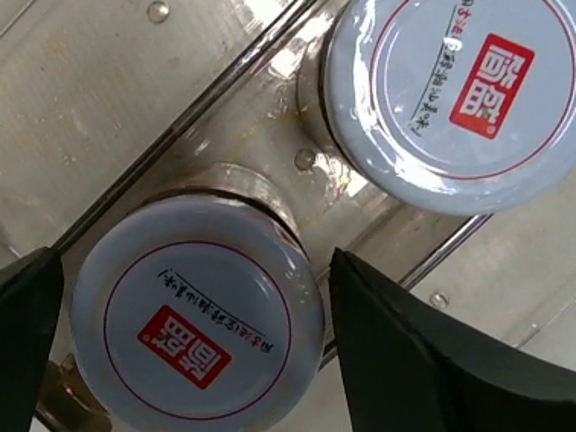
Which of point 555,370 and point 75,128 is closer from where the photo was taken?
point 555,370

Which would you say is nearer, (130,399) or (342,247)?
(130,399)

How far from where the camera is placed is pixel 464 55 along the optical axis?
13.2cm

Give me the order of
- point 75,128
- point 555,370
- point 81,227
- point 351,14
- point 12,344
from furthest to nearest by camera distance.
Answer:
point 75,128 > point 81,227 > point 351,14 > point 12,344 > point 555,370

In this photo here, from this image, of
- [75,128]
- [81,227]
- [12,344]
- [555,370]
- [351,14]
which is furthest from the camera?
[75,128]

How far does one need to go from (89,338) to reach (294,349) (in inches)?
1.93

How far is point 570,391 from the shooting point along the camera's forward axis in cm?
7.0

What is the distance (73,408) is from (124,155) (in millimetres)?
95

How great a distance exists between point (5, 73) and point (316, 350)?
0.538ft

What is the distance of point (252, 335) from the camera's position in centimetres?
14.1

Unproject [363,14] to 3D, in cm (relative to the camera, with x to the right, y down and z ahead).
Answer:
(1.6, -4.4, 13.1)

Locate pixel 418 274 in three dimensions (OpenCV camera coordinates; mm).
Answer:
(38, 17, 182)

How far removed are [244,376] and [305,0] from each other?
101mm

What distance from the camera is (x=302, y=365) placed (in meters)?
0.14

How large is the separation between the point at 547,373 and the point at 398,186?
0.06m

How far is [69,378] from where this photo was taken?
0.20 meters

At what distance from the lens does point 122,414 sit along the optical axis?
142 mm

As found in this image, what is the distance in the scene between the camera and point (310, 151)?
0.23m

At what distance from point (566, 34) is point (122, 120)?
15.5cm

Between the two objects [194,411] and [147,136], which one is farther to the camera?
[147,136]

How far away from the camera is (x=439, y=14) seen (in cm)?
13.1

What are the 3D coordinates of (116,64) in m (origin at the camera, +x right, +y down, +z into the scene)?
(-0.066, -0.058, 0.222)

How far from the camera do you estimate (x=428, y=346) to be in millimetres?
91
